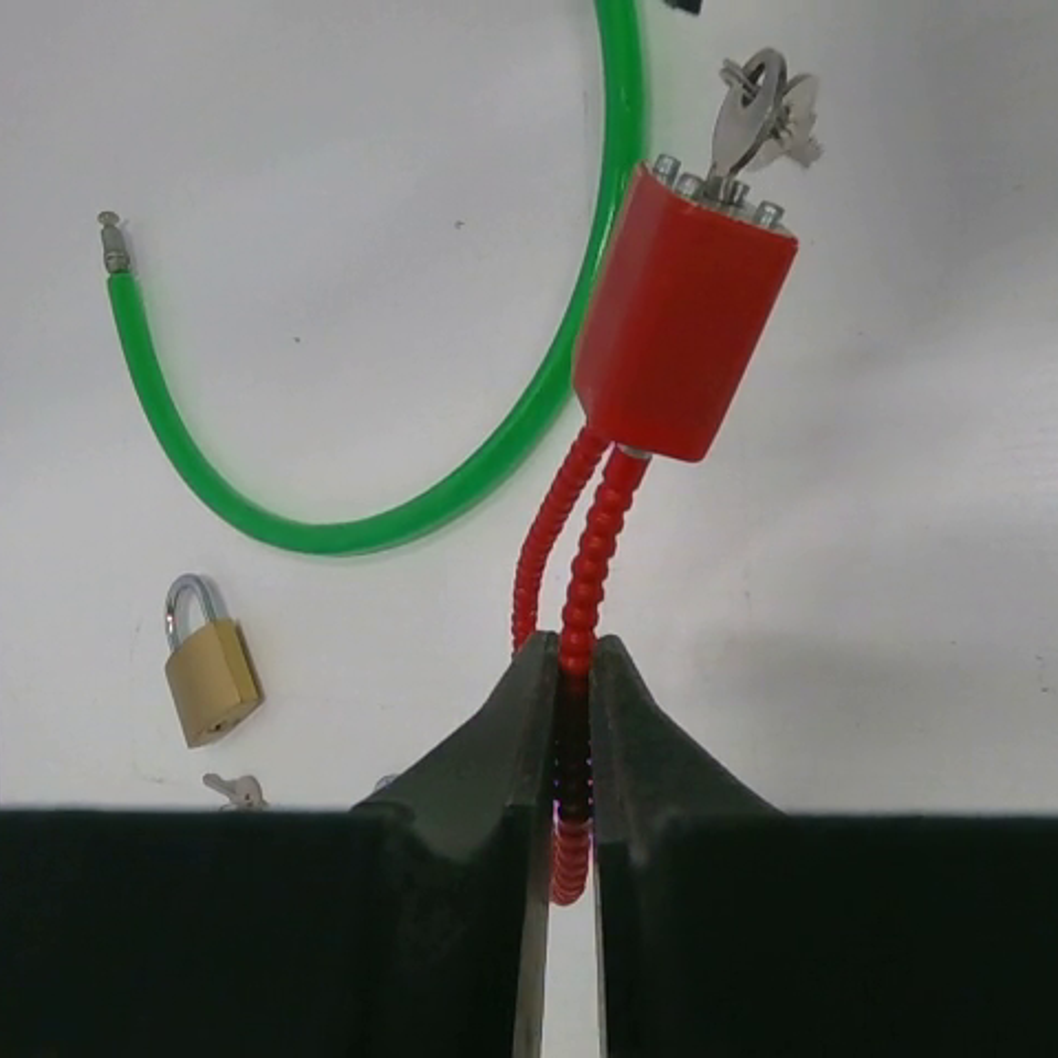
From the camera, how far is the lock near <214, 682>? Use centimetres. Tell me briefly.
Looking through the camera, the lock near <214, 682> is about 35.9 cm away.

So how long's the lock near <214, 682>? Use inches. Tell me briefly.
Measured end to end, the lock near <214, 682> is approximately 3.0 in.

